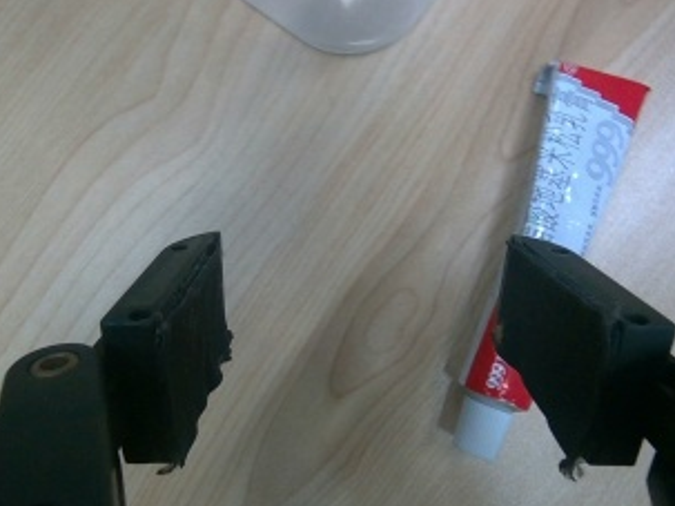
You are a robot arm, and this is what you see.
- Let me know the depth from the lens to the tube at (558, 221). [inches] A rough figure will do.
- approximately 6 inches
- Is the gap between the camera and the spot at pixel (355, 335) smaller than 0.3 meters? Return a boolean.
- true
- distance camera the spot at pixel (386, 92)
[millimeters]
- approximately 173 millimeters
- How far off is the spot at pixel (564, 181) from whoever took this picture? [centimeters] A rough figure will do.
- approximately 15 centimeters
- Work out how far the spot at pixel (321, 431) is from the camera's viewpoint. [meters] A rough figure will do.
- approximately 0.17 meters
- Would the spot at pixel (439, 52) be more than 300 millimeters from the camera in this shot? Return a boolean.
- false
